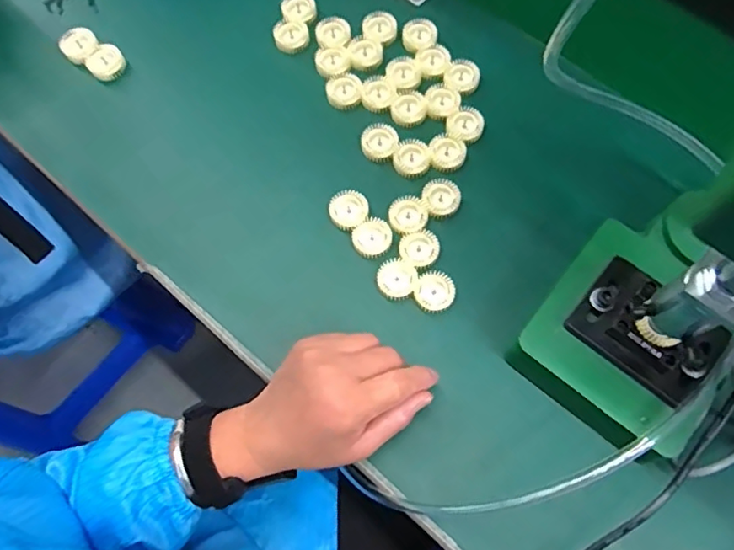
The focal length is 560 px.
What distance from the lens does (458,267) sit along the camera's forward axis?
0.447 meters

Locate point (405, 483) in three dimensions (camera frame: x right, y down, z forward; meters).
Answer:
(0.028, 0.147, 0.395)

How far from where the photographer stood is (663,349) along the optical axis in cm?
35.5

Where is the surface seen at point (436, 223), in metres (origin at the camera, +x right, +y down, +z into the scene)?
(0.058, -0.042, 0.459)

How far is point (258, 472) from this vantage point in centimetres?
38.2

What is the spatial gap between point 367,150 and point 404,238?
9.0cm

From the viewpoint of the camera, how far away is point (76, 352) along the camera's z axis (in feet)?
4.208

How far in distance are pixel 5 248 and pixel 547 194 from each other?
635 millimetres

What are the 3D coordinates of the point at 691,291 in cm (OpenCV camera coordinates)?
(17.3, 0.9, 29.4)

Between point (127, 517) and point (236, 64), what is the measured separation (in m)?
0.387

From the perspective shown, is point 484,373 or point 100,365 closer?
point 484,373

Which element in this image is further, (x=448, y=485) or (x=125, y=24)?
(x=125, y=24)

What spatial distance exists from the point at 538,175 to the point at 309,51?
0.239m

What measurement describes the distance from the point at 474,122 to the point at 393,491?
309 millimetres

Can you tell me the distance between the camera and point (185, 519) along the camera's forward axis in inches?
15.46

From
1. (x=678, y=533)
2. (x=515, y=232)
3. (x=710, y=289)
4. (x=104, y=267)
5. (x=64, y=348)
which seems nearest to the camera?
(x=710, y=289)

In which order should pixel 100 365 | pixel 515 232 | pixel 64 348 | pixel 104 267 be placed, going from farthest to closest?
1. pixel 64 348
2. pixel 100 365
3. pixel 104 267
4. pixel 515 232

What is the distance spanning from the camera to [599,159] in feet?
1.627

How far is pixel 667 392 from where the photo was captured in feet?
1.172

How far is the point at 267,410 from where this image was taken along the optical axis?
382 millimetres

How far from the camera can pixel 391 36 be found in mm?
529

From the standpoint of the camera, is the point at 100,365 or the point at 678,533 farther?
the point at 100,365

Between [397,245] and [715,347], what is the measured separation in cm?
23.6
